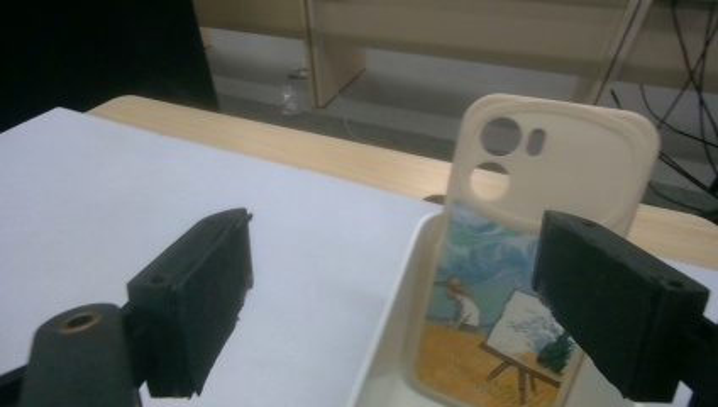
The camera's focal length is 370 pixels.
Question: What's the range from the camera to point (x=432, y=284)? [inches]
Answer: 7.9 inches

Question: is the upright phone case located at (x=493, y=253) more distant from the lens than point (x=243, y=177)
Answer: No

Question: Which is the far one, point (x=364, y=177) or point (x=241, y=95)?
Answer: Point (x=241, y=95)

